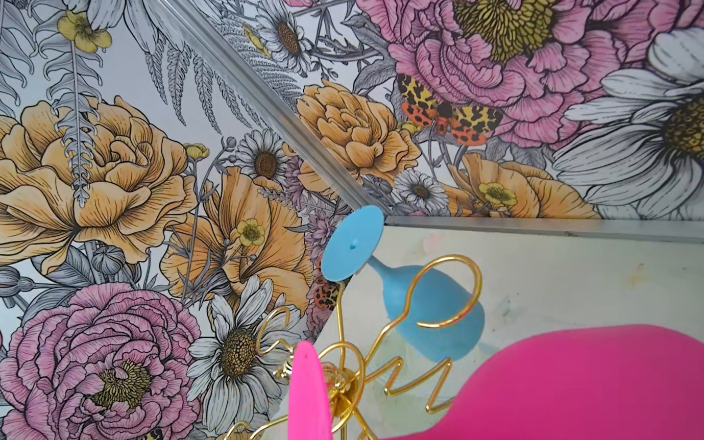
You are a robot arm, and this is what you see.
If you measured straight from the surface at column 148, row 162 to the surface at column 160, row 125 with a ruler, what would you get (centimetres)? 6.9
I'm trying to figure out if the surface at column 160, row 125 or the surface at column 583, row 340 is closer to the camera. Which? surface at column 583, row 340
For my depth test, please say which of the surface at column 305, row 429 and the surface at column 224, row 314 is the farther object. surface at column 224, row 314
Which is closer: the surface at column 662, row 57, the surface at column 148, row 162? surface at column 662, row 57
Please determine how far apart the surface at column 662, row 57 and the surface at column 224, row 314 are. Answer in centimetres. 73.8
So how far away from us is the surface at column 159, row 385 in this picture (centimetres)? 63.8
